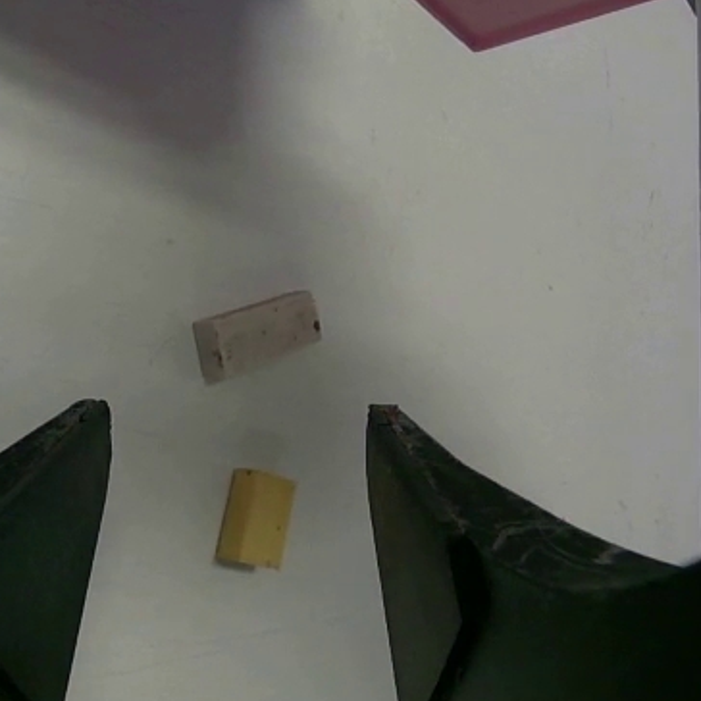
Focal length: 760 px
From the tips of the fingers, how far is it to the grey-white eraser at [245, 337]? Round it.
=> 5 inches
